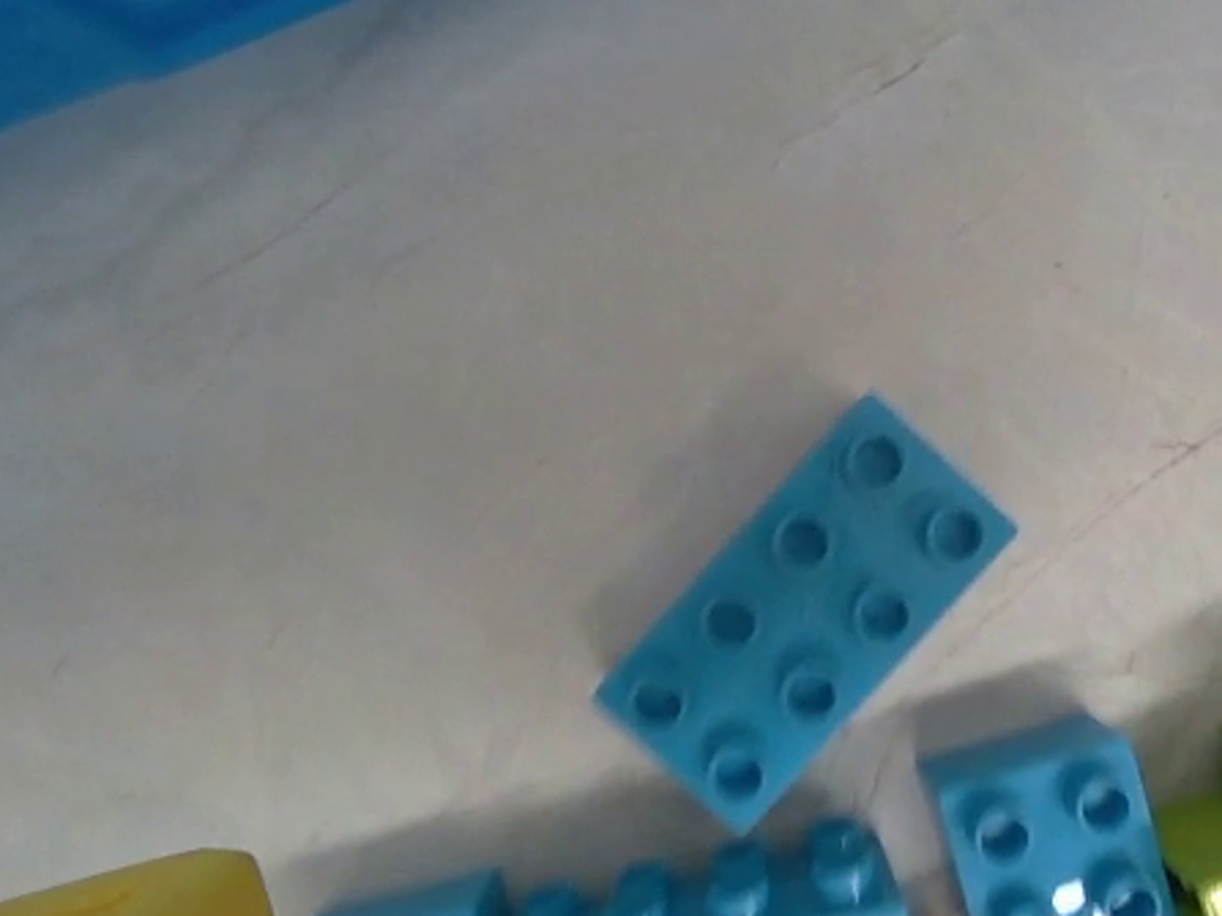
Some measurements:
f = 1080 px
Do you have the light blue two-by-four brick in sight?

Yes.

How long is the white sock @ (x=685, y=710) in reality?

I can't see the white sock here.

